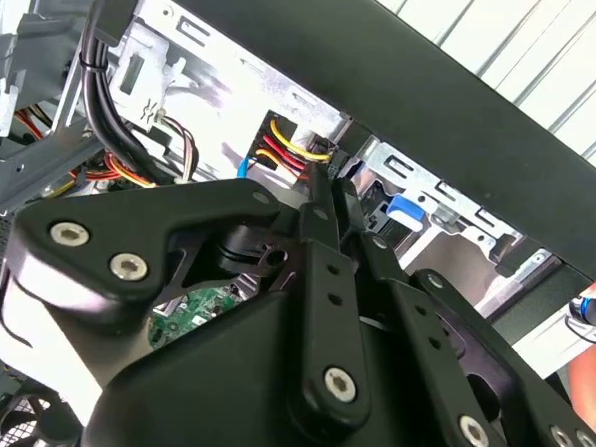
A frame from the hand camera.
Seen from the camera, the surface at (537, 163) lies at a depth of 147 millimetres.
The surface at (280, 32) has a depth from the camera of 131 millimetres.
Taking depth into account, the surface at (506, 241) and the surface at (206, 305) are 298 millimetres apart.
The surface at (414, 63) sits 133 millimetres from the camera.
